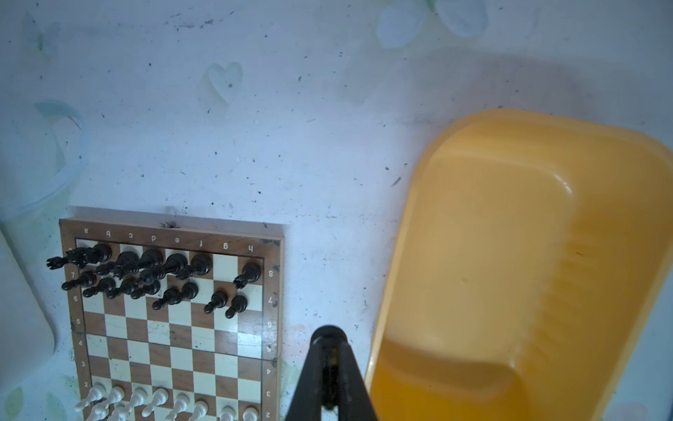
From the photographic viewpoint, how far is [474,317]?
0.23 metres

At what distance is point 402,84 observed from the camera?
0.671 ft

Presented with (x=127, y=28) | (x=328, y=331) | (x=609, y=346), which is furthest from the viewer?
(x=127, y=28)

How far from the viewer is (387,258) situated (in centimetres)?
22.9

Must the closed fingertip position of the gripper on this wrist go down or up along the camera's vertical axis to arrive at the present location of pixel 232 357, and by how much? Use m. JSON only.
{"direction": "down", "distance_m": 0.082}

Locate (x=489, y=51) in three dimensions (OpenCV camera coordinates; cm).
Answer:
(13.1, -13.2, 19.4)

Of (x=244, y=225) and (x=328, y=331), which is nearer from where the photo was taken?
(x=328, y=331)

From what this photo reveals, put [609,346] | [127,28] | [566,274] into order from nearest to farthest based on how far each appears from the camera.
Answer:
[609,346] < [566,274] < [127,28]

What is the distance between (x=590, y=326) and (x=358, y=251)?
0.601 feet

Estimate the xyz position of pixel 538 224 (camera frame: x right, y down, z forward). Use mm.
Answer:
(184, 1, 207)

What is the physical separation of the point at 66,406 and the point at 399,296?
0.45m

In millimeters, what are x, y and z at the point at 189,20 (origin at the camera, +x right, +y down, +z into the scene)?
(-128, -173, 215)

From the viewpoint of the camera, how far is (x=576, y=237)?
0.646 feet

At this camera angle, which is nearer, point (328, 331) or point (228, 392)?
point (328, 331)

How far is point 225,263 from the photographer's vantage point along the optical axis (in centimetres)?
23.3

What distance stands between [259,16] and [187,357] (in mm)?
323

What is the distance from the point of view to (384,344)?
0.24m

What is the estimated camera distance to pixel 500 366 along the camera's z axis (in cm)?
23.1

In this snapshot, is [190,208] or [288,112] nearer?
[288,112]

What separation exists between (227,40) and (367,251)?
0.22 m

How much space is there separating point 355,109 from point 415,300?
17.8 centimetres

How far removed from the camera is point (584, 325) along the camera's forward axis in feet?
0.59

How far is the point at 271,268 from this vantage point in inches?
8.98

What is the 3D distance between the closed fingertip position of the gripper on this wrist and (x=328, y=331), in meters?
0.02

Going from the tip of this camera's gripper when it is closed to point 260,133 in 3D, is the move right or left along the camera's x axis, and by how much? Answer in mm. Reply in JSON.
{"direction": "left", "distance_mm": 65}

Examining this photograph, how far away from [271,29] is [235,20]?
3.4cm

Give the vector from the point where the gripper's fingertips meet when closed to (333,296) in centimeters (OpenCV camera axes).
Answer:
(0.4, 2.0, 14.7)
